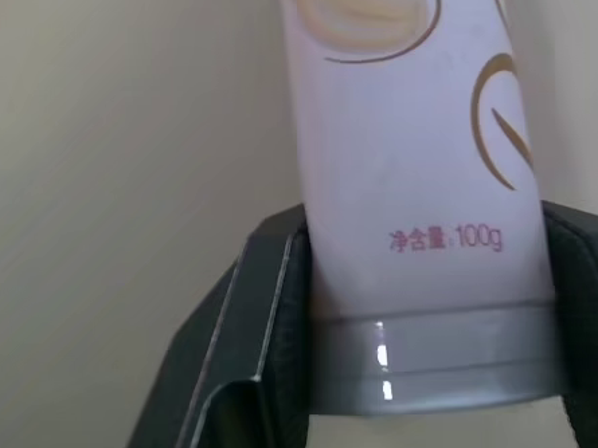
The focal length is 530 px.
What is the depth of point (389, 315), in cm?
7.1
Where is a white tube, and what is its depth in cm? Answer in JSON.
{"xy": [434, 289], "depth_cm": 7.2}
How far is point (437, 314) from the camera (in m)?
0.071
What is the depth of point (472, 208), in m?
0.075
